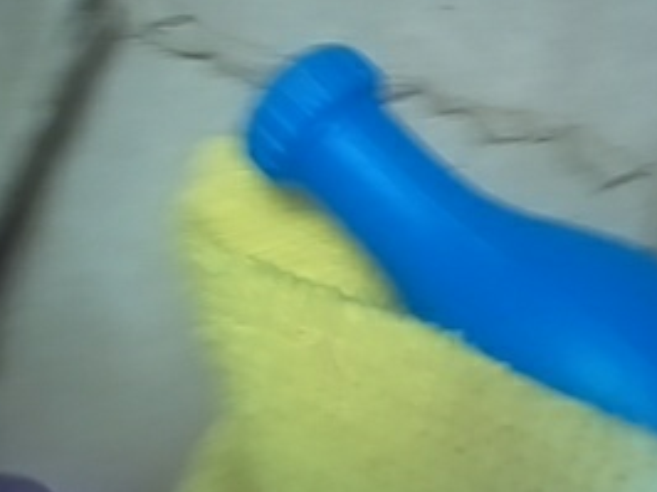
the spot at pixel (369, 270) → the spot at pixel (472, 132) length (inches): 1.0
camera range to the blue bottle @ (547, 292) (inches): 3.0
